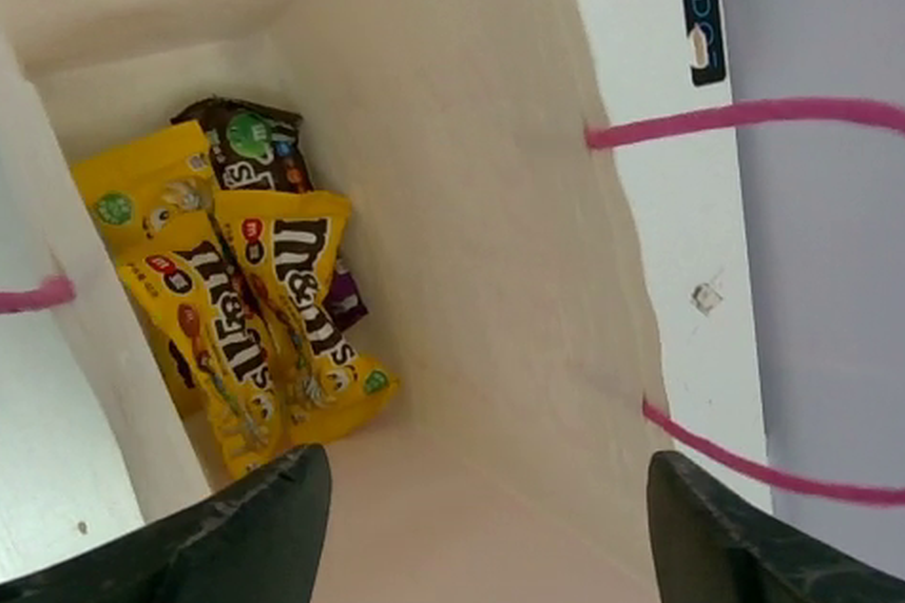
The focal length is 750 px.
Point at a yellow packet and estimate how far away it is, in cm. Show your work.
Position in the image: (284, 234)
Opposite edges: (276, 193), (356, 427)
Span in pixels = √((356 − 276)² + (427 − 193)²) = 247 px
True span ≈ 12.5 cm
Depth = focal length × true span / span in pixels = 750 × 12.5 / 247 = 38.0 cm
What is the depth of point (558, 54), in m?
0.178
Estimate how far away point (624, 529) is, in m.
0.238
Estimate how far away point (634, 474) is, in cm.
22.1
